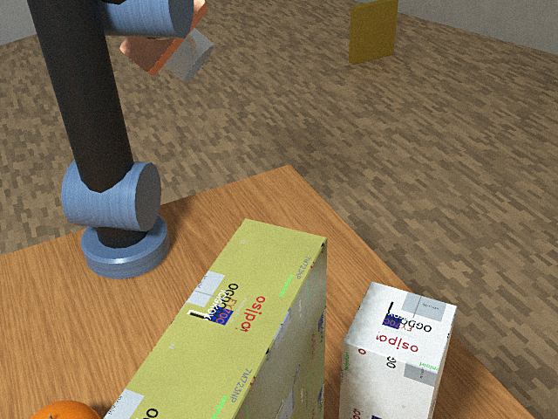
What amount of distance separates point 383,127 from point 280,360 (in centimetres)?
212.6

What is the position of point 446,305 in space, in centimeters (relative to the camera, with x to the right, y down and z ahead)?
(12.9, 7.3, 44.3)

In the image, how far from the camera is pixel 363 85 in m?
2.650

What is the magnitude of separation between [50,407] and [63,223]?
1.502 m

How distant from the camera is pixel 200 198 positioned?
2.887ft

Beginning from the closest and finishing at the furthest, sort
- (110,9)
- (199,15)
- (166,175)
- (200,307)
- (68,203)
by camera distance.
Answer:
(200,307) → (110,9) → (68,203) → (199,15) → (166,175)

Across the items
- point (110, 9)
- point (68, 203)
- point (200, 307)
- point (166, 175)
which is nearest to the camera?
point (200, 307)

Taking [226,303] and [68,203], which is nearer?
[226,303]

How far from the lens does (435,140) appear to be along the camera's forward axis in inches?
89.10

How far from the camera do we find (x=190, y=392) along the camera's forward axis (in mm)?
267

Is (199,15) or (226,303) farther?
(199,15)

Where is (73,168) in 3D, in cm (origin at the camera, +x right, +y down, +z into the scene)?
(-25.0, -4.9, 70.3)

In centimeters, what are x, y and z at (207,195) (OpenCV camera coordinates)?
(-11.0, -2.2, 88.6)

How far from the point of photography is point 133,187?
682 mm

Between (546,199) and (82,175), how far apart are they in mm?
1694

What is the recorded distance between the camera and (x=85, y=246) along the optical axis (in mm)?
749

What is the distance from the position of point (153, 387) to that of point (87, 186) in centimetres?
46.5

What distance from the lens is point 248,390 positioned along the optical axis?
0.880ft

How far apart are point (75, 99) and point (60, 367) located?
294 millimetres

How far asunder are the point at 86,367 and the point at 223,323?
1.335 ft

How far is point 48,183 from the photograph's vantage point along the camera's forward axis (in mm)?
2124

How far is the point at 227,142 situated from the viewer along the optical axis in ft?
7.558
